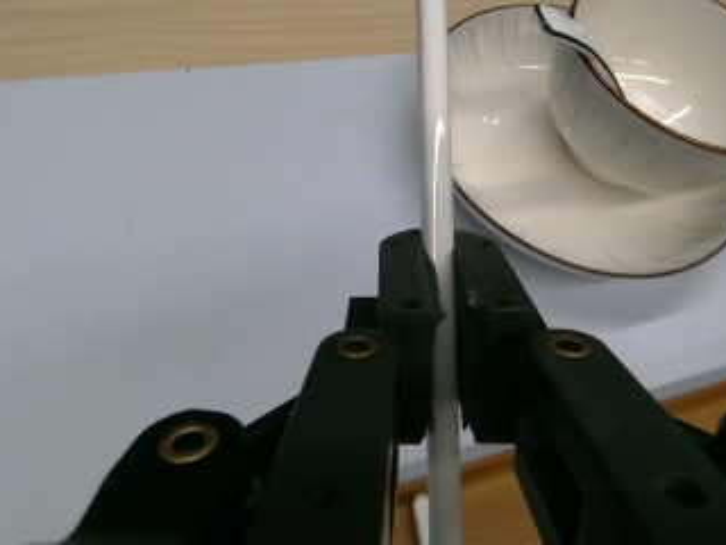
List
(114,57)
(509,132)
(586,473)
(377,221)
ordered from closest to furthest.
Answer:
(586,473) < (377,221) < (509,132) < (114,57)

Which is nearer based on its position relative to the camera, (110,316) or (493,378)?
(493,378)

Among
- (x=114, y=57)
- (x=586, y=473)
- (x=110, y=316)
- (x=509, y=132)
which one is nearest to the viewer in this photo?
(x=586, y=473)

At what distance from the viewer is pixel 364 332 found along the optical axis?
0.256 ft

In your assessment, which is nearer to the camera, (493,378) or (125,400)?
(493,378)

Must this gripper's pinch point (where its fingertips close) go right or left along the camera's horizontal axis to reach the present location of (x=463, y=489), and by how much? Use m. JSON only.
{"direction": "right", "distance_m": 0.021}

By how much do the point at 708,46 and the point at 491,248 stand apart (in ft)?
0.765

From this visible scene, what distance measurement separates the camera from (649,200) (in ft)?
0.830

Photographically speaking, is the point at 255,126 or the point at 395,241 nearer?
the point at 395,241

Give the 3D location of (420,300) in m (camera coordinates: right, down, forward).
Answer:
(0.010, 0.005, 0.083)

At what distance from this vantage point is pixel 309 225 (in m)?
0.236

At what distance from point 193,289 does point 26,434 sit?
0.252 ft

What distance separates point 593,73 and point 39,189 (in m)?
0.245

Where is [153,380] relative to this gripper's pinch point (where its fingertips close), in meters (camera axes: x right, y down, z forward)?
(-0.100, 0.040, 0.087)

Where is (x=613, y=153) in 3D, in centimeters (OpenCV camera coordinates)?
(11.3, -5.4, 21.3)

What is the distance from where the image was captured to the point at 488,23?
0.276 m

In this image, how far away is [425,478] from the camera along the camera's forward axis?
0.615 ft

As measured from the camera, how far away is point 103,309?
208 mm

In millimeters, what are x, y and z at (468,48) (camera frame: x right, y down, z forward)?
(60, -126, 274)

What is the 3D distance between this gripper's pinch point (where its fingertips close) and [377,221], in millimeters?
134

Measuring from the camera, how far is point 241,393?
19.9cm

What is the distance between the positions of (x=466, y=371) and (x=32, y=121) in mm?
250

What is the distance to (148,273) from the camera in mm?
216

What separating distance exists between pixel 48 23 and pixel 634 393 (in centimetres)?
35.8

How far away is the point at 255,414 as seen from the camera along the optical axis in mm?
195

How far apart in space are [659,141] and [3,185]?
28.2cm

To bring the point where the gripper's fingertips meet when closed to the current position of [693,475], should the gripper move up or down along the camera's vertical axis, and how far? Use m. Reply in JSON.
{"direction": "down", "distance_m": 0.020}
